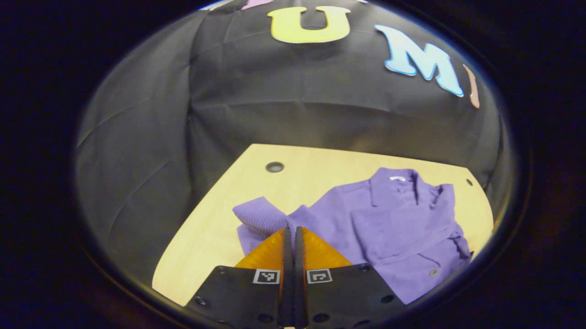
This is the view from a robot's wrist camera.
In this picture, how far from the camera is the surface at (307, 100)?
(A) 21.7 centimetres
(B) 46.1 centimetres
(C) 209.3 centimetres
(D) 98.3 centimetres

B

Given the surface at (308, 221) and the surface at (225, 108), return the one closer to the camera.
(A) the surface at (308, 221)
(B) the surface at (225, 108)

A

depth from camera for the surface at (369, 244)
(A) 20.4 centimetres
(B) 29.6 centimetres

A

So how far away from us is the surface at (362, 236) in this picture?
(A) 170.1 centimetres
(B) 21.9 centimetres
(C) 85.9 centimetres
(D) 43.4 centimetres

B

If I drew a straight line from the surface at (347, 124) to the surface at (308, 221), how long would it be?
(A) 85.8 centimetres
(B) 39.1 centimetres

B

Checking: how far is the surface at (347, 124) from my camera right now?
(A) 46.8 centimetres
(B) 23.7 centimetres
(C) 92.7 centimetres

A

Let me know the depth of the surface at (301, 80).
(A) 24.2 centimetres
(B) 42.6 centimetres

B

